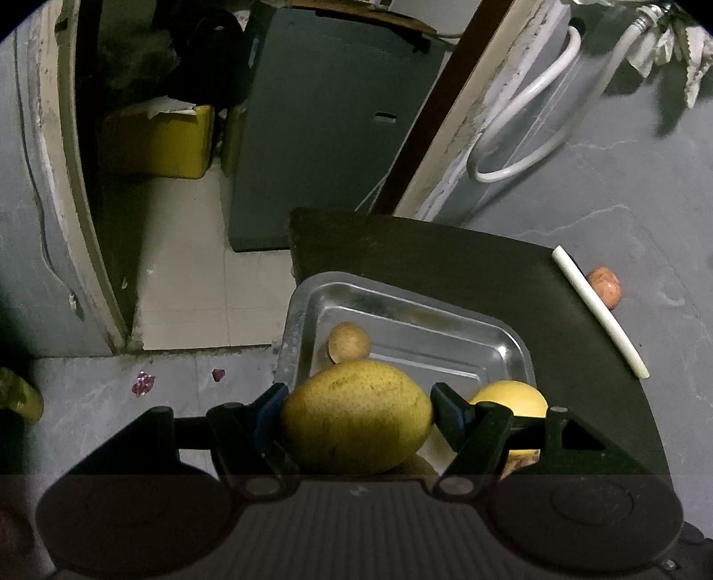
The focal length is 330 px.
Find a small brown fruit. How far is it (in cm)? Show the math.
Location: (347, 343)
Edges: (327, 345), (368, 337)
Apparent size = sqrt((368 - 327)**2 + (345 - 337)**2) = 42 px
Real size ~ 2.5 cm
Depth = focal length * real size / apparent size = 330 * 2.5 / 42 = 19.6 cm
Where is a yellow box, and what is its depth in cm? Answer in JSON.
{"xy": [167, 143], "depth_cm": 107.5}
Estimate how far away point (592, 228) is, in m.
0.446
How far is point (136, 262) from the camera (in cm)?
96.8
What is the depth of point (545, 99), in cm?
45.5
